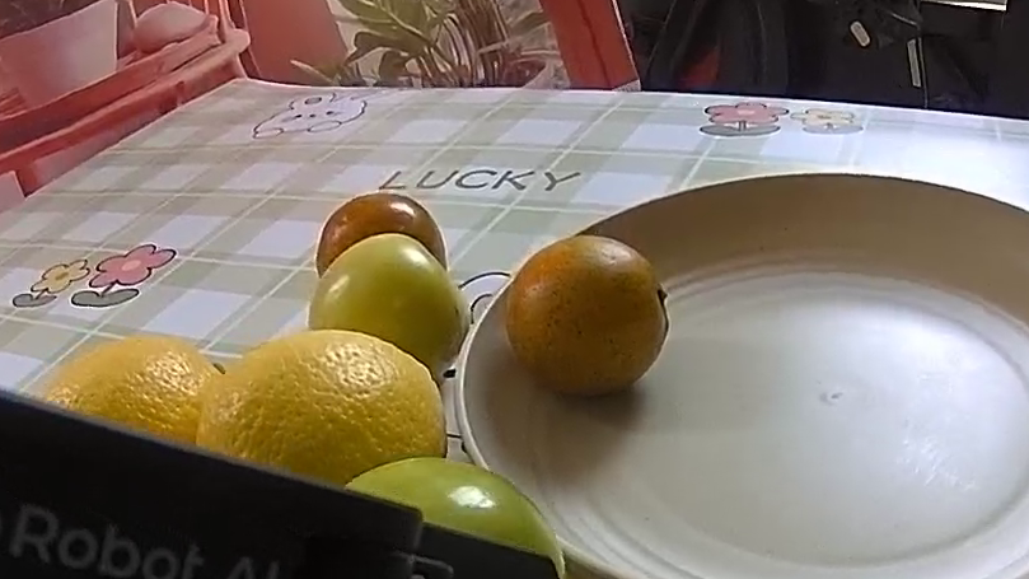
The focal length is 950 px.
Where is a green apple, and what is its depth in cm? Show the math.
Position in the image: (387, 288)
Edges: (328, 269), (467, 322)
Span in pixels = √((467 − 328)² + (322 − 269)²) = 149 px
Physical span ≈ 4.2 cm
Depth = focal length × physical span ÷ span in pixels = 950 × 4.2 ÷ 149 = 26.8 cm
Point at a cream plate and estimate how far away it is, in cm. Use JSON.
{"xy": [911, 414], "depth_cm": 22.1}
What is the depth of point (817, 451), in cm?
21.9
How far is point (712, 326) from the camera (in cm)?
26.9
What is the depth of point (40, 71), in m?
0.858
